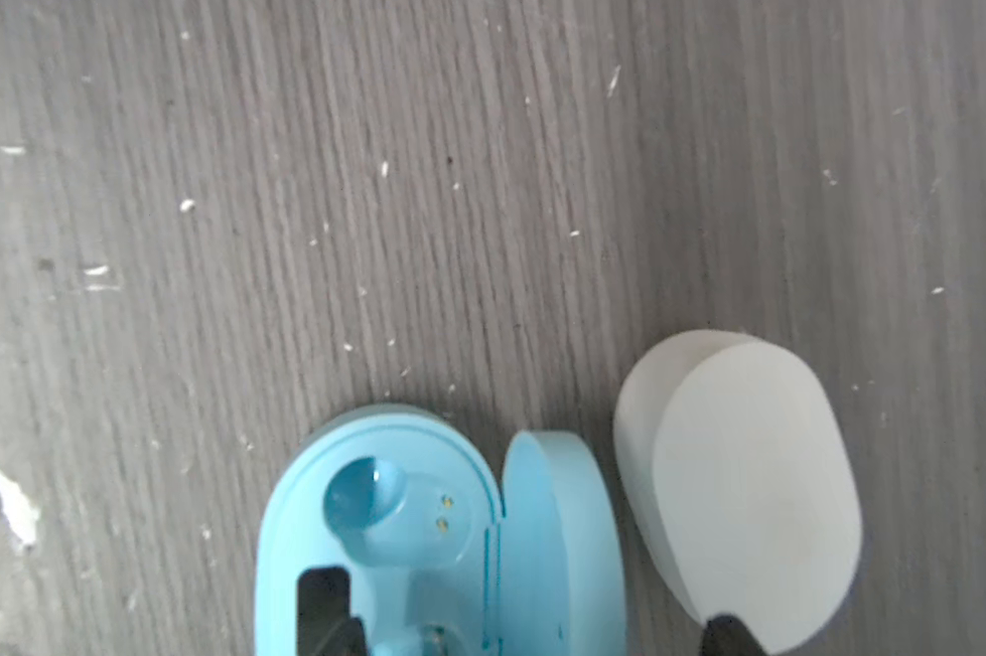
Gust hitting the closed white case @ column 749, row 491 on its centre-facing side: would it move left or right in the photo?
right
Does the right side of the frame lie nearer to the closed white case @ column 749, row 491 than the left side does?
yes
